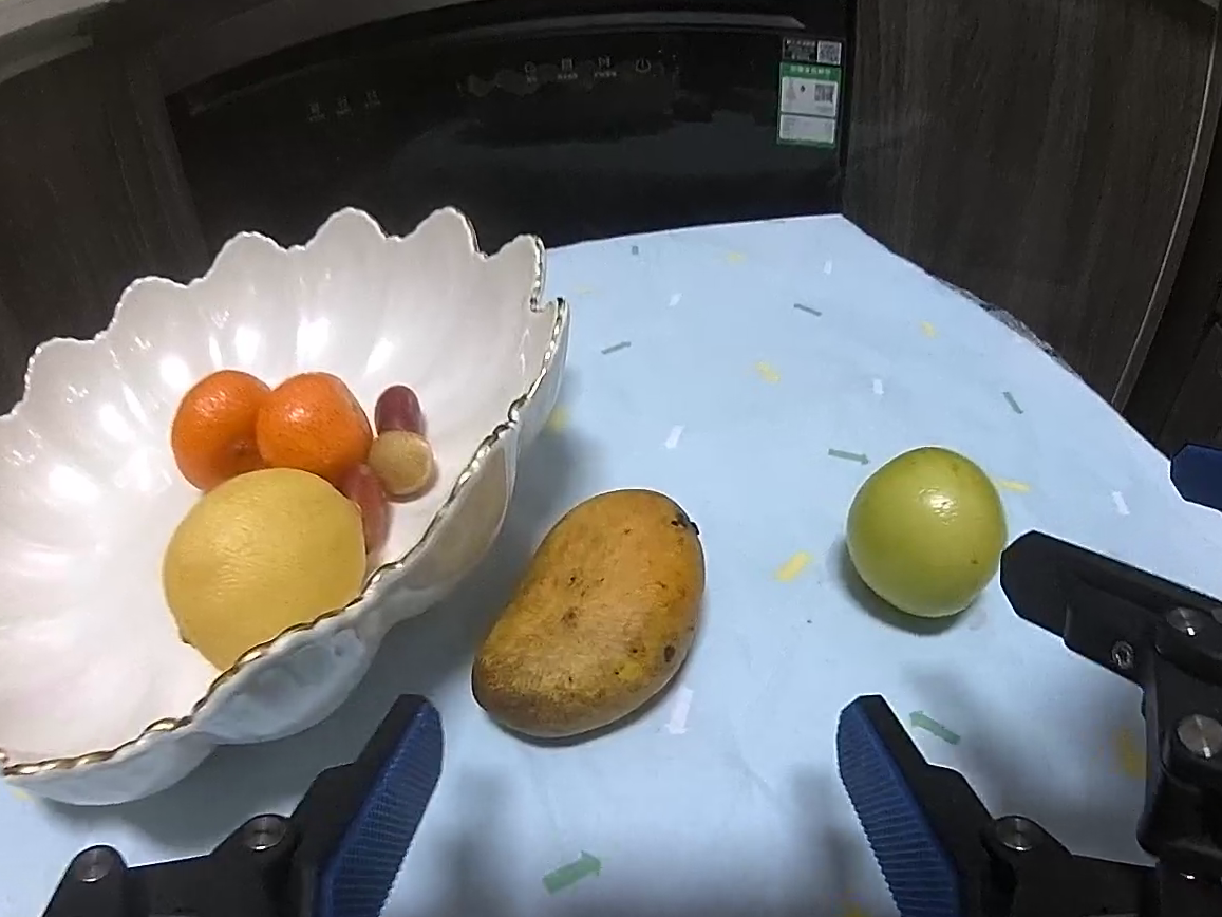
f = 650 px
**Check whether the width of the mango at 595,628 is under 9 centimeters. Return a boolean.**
True

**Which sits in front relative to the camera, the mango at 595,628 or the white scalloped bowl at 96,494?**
The mango.

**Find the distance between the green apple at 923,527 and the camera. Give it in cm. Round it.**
About 16 centimeters.

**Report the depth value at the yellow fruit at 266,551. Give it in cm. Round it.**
About 14 centimeters.

